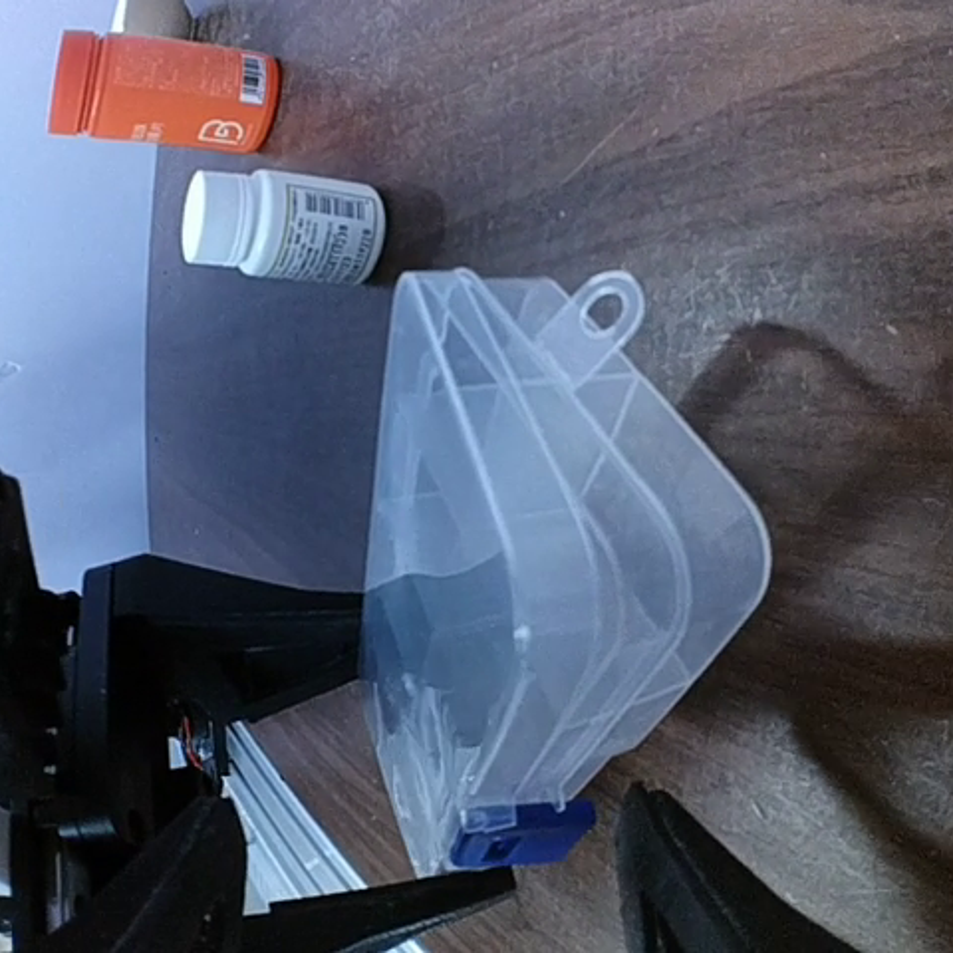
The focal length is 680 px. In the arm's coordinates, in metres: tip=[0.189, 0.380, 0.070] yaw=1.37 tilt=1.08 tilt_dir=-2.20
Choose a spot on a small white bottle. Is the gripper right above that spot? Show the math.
Small white bottle: pixel (265, 223)
Spot straight below the gripper: (447, 826)
Gap right in the image: about -0.104 m
Gap up in the image: about 0.125 m
Image right, in the arm's axes = (cos(yaw), sin(yaw)) = (cos(1.37), sin(1.37)) = (0.199, 0.980)
Image up, in the arm's axes = (-sin(yaw), cos(yaw)) = (-0.980, 0.199)
Move = gap right * image right + gap up * image up = -0.104 * (0.199, 0.980) + 0.125 * (-0.980, 0.199) = (-0.143, -0.077) m
Target = tip + move = (0.189, 0.380) + (-0.143, -0.077) = (0.046, 0.303) m
Length of the move = sqrt((-0.143)^2 + (-0.077)^2) = 0.162 m
Lined up (within 0.02 m)? 0.162 >= 0.02, so no
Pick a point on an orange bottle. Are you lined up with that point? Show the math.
Orange bottle: pixel (159, 90)
Spot straight below the gripper: (447, 826)
Gap right in the image: about -0.201 m
Gap up in the image: about 0.222 m
Image right, in the arm's axes = (cos(yaw), sin(yaw)) = (cos(1.37), sin(1.37)) = (0.199, 0.980)
Image up, in the arm's axes = (-sin(yaw), cos(yaw)) = (-0.980, 0.199)
Move = gap right * image right + gap up * image up = -0.201 * (0.199, 0.980) + 0.222 * (-0.980, 0.199) = (-0.258, -0.153) m
Target = tip + move = (0.189, 0.380) + (-0.258, -0.153) = (-0.069, 0.227) m
Length of the move = sqrt((-0.258)^2 + (-0.153)^2) = 0.300 m
Lined up (within 0.02 m)? 0.300 >= 0.02, so no
